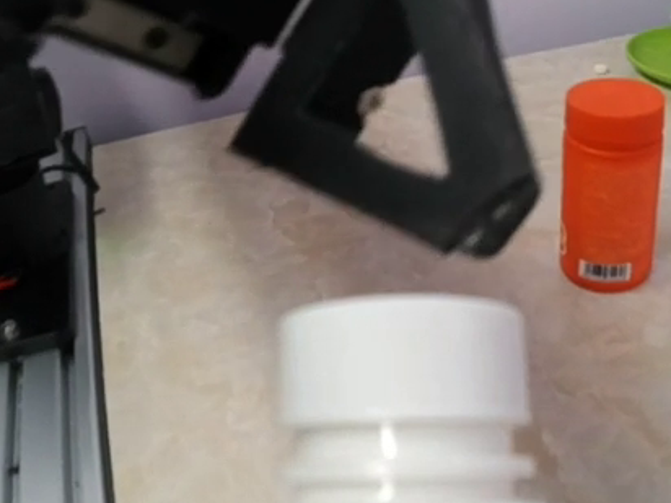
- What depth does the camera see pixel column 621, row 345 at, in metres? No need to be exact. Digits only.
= 0.40
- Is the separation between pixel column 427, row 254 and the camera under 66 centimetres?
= yes
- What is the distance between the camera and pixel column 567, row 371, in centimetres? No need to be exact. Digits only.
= 40
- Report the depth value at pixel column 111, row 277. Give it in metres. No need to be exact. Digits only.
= 0.52
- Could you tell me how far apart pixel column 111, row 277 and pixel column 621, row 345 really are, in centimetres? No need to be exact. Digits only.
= 31
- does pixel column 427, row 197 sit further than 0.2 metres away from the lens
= no
